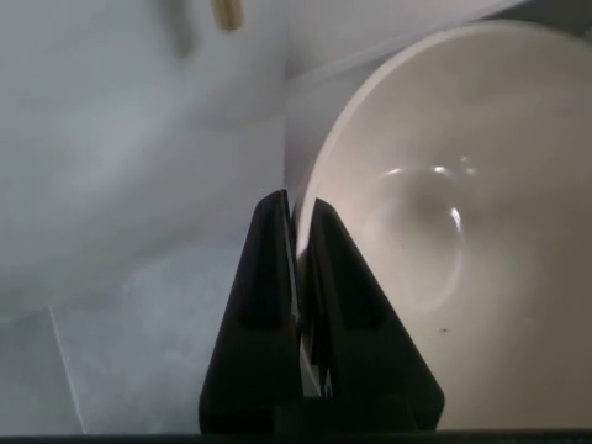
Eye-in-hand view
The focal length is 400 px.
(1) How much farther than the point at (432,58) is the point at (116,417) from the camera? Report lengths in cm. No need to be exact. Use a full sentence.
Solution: From the viewpoint, the point at (116,417) is farther than the point at (432,58) by approximately 50 cm.
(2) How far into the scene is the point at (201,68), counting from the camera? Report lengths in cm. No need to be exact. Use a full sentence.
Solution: In camera coordinates, the point at (201,68) has a depth of 22 cm.
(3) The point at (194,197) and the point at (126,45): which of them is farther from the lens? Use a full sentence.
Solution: Of the two, the point at (194,197) and the point at (126,45), the farther is the point at (194,197).
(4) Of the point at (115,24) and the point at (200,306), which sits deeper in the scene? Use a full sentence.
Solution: Comparing how far the point at (115,24) and the point at (200,306) are from the camera, the farther is the point at (200,306).
